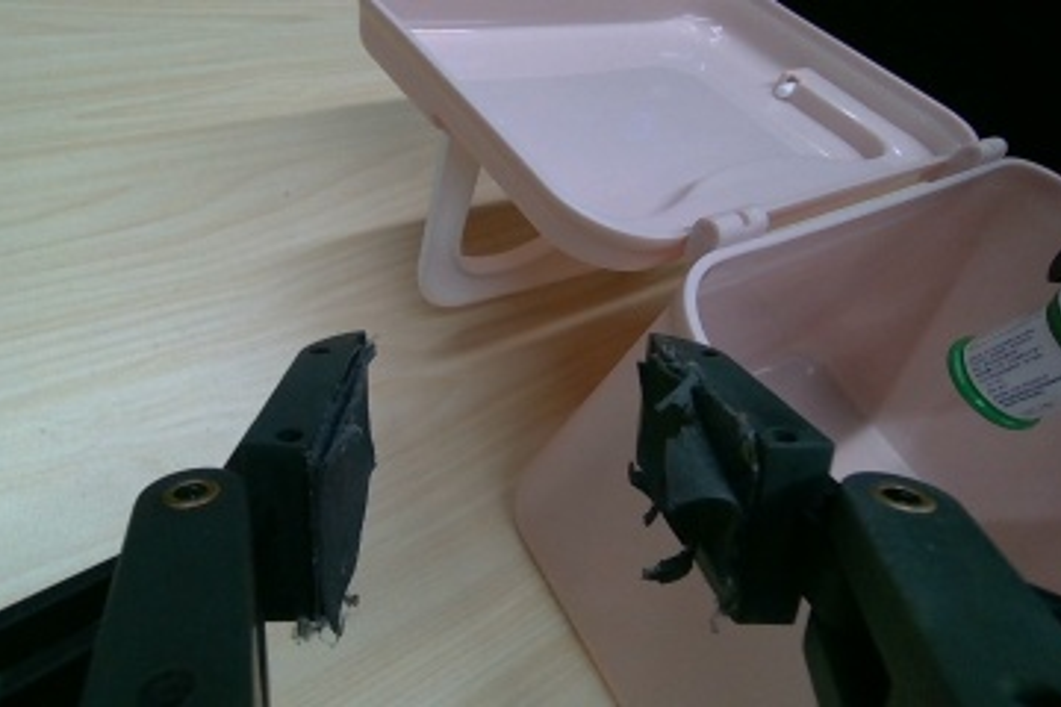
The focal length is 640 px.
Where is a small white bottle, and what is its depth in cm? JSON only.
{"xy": [1012, 363], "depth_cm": 22.8}
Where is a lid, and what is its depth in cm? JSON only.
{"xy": [655, 116], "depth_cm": 26.5}
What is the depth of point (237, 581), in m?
0.055
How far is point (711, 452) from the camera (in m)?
0.086
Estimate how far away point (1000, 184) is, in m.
0.243
